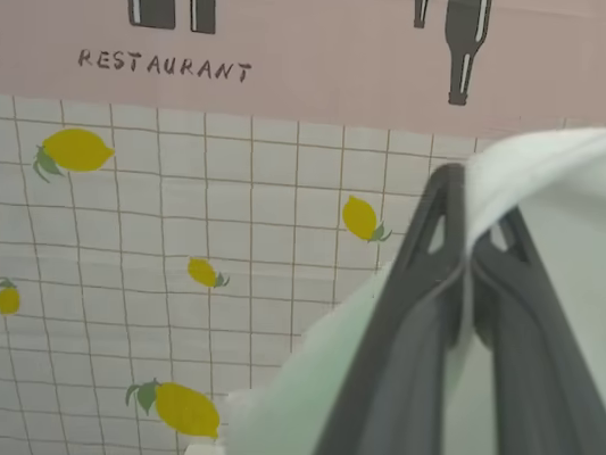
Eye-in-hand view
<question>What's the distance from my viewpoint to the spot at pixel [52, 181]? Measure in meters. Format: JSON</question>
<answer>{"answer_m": 0.670}</answer>
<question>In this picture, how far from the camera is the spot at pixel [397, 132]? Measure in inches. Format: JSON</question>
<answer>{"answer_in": 22.9}</answer>
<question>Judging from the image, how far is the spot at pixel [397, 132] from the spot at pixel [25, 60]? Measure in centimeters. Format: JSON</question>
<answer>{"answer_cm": 37.5}</answer>
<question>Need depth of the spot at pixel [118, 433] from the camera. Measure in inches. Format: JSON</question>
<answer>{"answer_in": 32.6}</answer>
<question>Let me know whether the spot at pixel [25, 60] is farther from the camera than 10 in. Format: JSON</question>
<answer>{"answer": true}</answer>
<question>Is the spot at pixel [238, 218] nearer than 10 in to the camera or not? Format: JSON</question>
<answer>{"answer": false}</answer>
